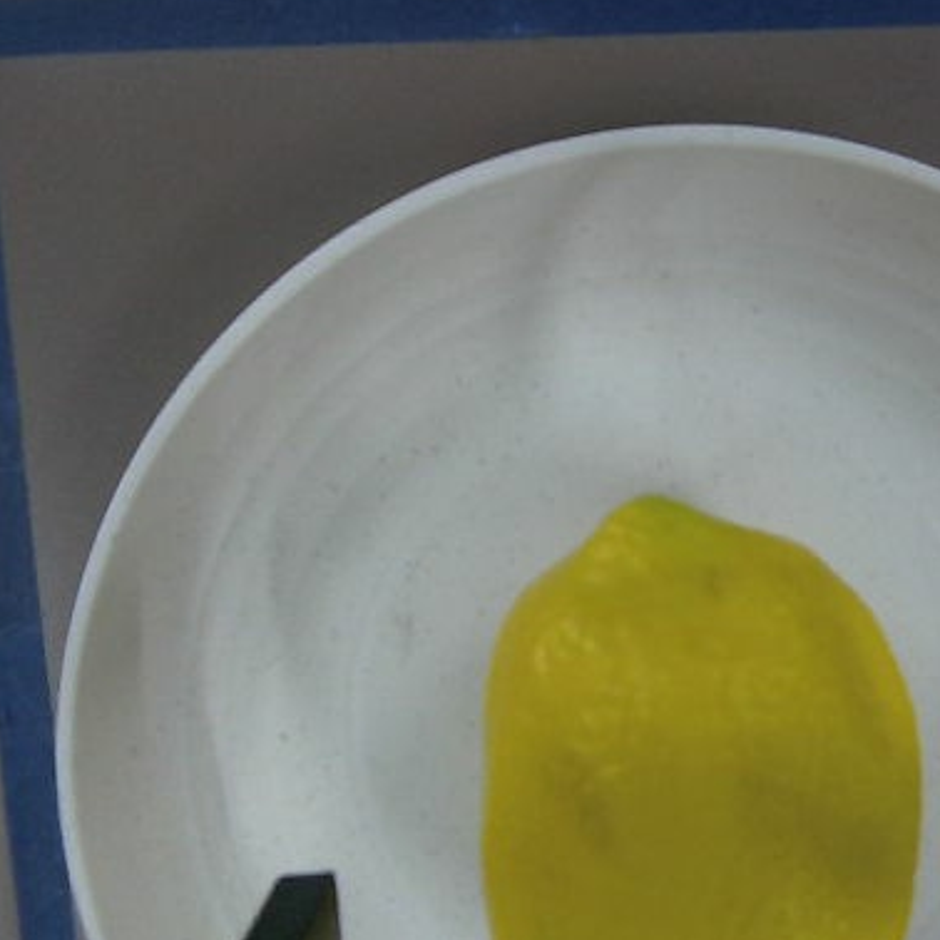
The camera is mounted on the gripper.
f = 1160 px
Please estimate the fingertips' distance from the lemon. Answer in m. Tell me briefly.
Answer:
The lemon is 0.029 m away.
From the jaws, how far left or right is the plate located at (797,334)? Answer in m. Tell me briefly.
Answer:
0.021 m right or so.
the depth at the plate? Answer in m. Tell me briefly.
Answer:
Roughly 0.194 m from the viewpoint.
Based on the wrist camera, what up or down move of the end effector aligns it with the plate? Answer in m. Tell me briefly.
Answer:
Target offset 0.077 m up.
